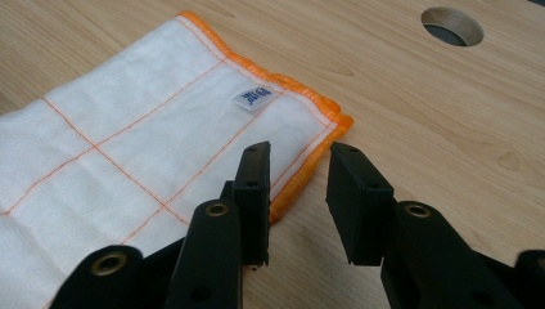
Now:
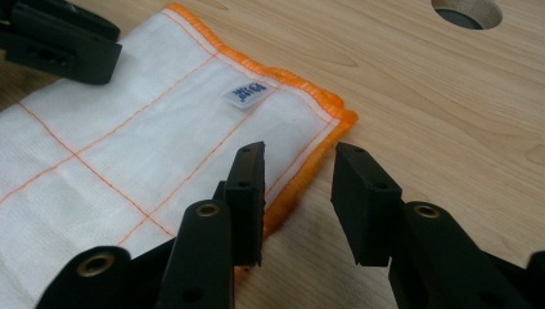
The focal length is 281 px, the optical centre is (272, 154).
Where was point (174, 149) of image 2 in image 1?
[187, 146]
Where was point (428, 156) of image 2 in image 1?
[414, 159]
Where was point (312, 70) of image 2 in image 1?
[313, 77]
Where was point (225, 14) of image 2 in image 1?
[232, 22]
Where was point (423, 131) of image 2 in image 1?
[410, 137]
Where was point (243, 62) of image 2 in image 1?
[249, 68]
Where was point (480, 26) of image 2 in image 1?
[464, 42]
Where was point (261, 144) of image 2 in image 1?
[267, 144]
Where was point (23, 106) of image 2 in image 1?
[45, 100]
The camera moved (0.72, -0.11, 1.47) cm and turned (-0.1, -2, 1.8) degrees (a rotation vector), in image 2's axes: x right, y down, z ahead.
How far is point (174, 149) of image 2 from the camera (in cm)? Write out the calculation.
In image 1: (187, 146)
Lens distortion: small
With the camera's turn undone = (187, 146) rotated by (0.1, 2, -1.8) degrees = (197, 148)
Shift in x = 197 - 174 = 23 px
Pixels from centre = 197 - 272 = -75 px
Depth = (focal length * move right - pixels from centre * move ahead) / shift = (281 * 0.72 - (-75) * 1.47) / 23 = (202.32 - (-110.25)) / 23 = 312.57 / 23 = 13.6 cm
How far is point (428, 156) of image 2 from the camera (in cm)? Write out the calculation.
In image 1: (414, 159)
Lens distortion: small
With the camera's turn undone = (414, 159) rotated by (0.1, 2, -1.8) degrees = (427, 154)
Shift in y = 154 - 156 = -2 px, too small to triangulate
Depth by eye ≈ 14.1 cm
